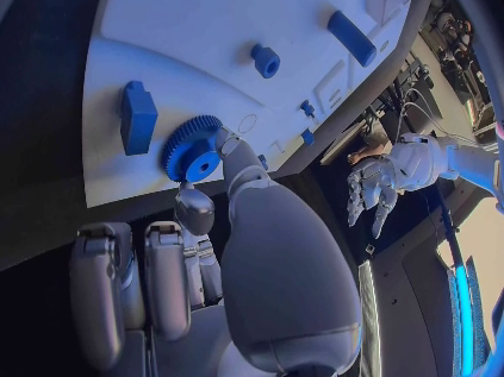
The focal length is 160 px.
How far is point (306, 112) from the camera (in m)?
0.192
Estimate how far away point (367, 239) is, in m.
2.029
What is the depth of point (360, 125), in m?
1.200
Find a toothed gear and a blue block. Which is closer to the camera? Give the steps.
Toothed gear: pixel (192, 152), depth ≈ 12.1 cm
Blue block: pixel (137, 117), depth ≈ 5.7 cm
Compare the depths: 5.7 < 12.1
Answer: blue block
